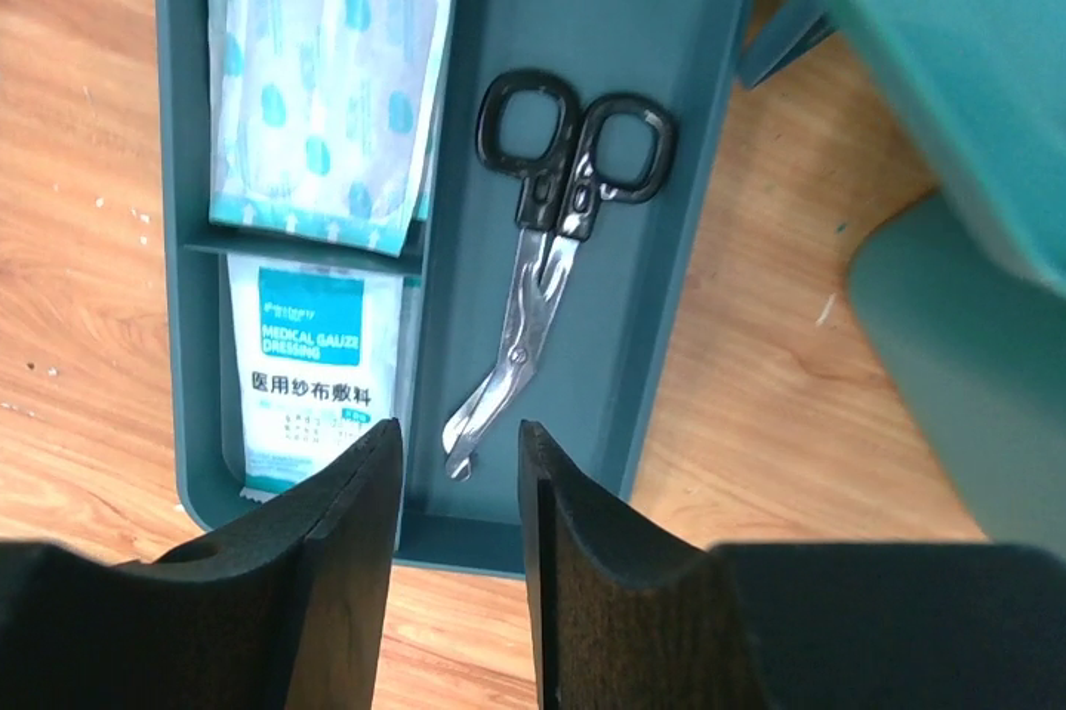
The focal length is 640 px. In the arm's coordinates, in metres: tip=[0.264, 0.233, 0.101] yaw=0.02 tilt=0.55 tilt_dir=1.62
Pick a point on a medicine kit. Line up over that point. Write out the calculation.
Medicine kit: at (465, 317)
Going straight down, the gripper lands at: (473, 334)
Error right in the picture ≈ -0.003 m
Error up in the picture ≈ 0.007 m
Picture right, in the arm's axes = (cos(yaw), sin(yaw)) = (cos(0.02), sin(0.02)) = (1.000, 0.020)
Picture up, in the arm's axes = (-sin(yaw), cos(yaw)) = (-0.020, 1.000)
Move = error right * picture right + error up * picture up = -0.003 * (1.000, 0.020) + 0.007 * (-0.020, 1.000) = (-0.003, 0.007) m
New position = tip + move = (0.264, 0.233) + (-0.003, 0.007) = (0.261, 0.240) m
Distance to move = sqrt((-0.003)^2 + 0.007^2) = 0.008 m
Lined up to begin with (within 0.02 m)? 0.008 < 0.02, so yes
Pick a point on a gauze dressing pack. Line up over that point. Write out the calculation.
Gauze dressing pack: at (313, 311)
Going straight down, the gripper lands at: (473, 334)
Error right in the picture ≈ -0.053 m
Error up in the picture ≈ 0.012 m
Picture right, in the arm's axes = (cos(yaw), sin(yaw)) = (cos(0.02), sin(0.02)) = (1.000, 0.020)
Picture up, in the arm's axes = (-sin(yaw), cos(yaw)) = (-0.020, 1.000)
Move = error right * picture right + error up * picture up = -0.053 * (1.000, 0.020) + 0.012 * (-0.020, 1.000) = (-0.053, 0.011) m
New position = tip + move = (0.264, 0.233) + (-0.053, 0.011) = (0.211, 0.244) m
Distance to move = sqrt((-0.053)^2 + 0.011^2) = 0.054 m
Lined up to begin with (within 0.02 m)? 0.054 >= 0.02, so no
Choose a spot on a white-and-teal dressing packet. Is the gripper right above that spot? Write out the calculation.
White-and-teal dressing packet: at (330, 62)
Going straight down, the gripper lands at: (473, 334)
Error right in the picture ≈ -0.041 m
Error up in the picture ≈ 0.089 m
Picture right, in the arm's axes = (cos(yaw), sin(yaw)) = (cos(0.02), sin(0.02)) = (1.000, 0.020)
Picture up, in the arm's axes = (-sin(yaw), cos(yaw)) = (-0.020, 1.000)
Move = error right * picture right + error up * picture up = -0.041 * (1.000, 0.020) + 0.089 * (-0.020, 1.000) = (-0.043, 0.088) m
New position = tip + move = (0.264, 0.233) + (-0.043, 0.088) = (0.221, 0.321) m
Distance to move = sqrt((-0.043)^2 + 0.088^2) = 0.098 m
Lined up (within 0.02 m)? 0.098 >= 0.02, so no
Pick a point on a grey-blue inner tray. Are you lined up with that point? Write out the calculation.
Grey-blue inner tray: at (622, 45)
Going straight down, the gripper lands at: (473, 334)
Error right in the picture ≈ 0.047 m
Error up in the picture ≈ 0.094 m
Picture right, in the arm's axes = (cos(yaw), sin(yaw)) = (cos(0.02), sin(0.02)) = (1.000, 0.020)
Picture up, in the arm's axes = (-sin(yaw), cos(yaw)) = (-0.020, 1.000)
Move = error right * picture right + error up * picture up = 0.047 * (1.000, 0.020) + 0.094 * (-0.020, 1.000) = (0.045, 0.095) m
New position = tip + move = (0.264, 0.233) + (0.045, 0.095) = (0.309, 0.328) m
Distance to move = sqrt(0.045^2 + 0.095^2) = 0.105 m
Lined up (within 0.02 m)? 0.105 >= 0.02, so no
